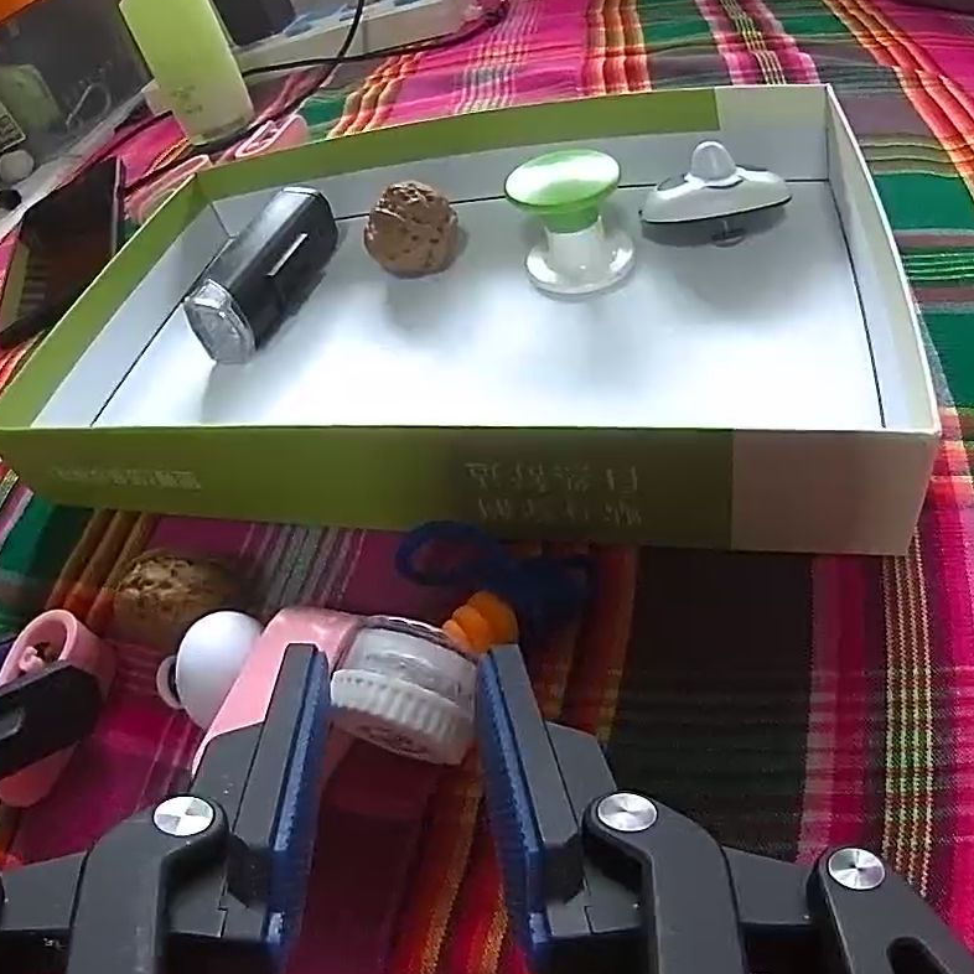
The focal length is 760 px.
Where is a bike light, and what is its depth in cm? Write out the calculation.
Location: (264, 274)
Edge pixels: (228, 240), (300, 307)
Span in pixels = √((300 − 228)² + (307 − 240)²) = 98 px
Physical span ≈ 3.3 cm
Distance from the camera = focal length × physical span ÷ span in pixels = 760 × 3.3 ÷ 98 = 25.6 cm
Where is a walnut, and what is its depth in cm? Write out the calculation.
Location: (415, 227)
Edge pixels: (363, 229), (460, 229)
Span in pixels = 460 − 363 = 97 px
Physical span ≈ 3.0 cm
Distance from the camera = focal length × physical span ÷ span in pixels = 760 × 3.0 ÷ 97 = 23.5 cm
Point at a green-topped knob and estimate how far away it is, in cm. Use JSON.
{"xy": [568, 224], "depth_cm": 20.0}
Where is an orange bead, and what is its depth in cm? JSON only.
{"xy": [480, 622], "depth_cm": 13.4}
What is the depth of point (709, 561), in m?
0.14
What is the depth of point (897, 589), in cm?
12.4
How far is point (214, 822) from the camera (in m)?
0.08
